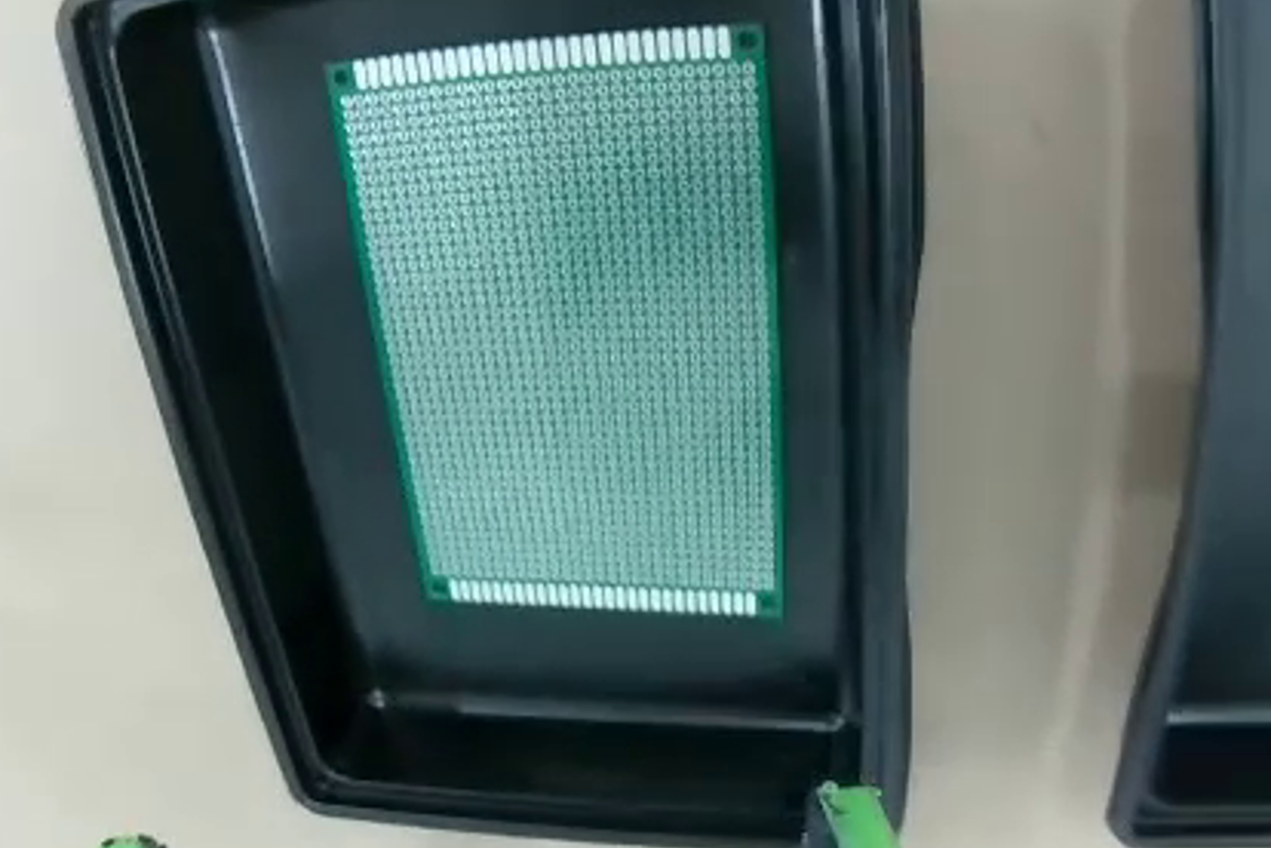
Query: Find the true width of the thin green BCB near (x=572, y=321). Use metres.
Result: 0.079 m or so.
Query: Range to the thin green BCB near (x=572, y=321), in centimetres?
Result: It's roughly 20.6 cm from the lens.
